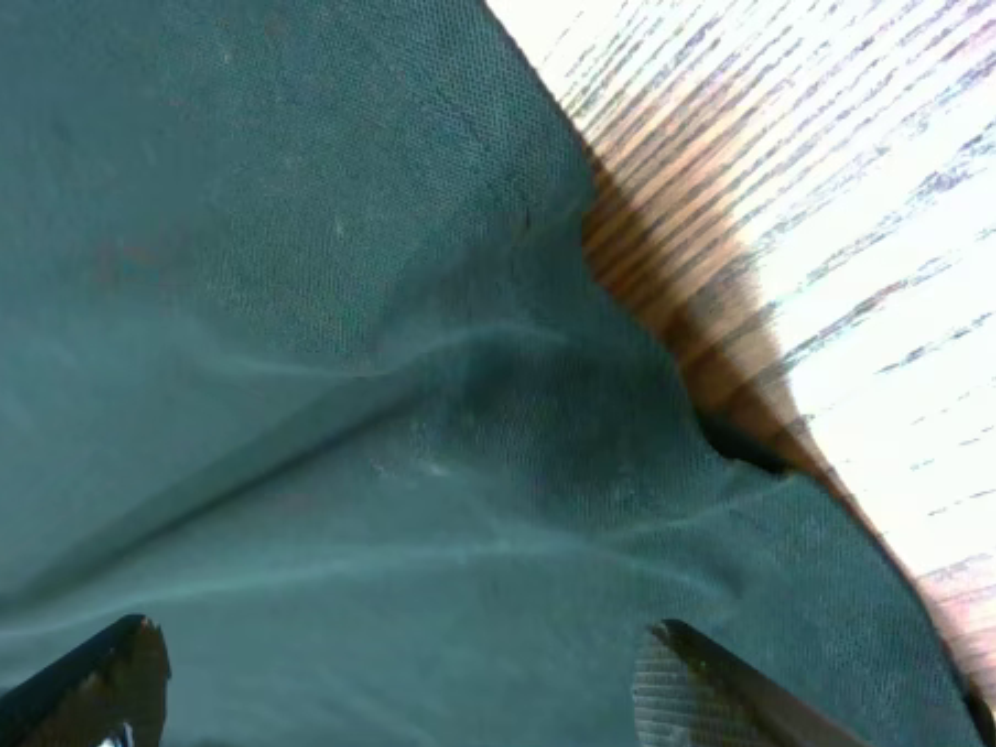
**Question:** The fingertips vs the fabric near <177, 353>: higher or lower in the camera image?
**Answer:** lower

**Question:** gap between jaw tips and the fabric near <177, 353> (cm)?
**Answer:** 13.8 cm

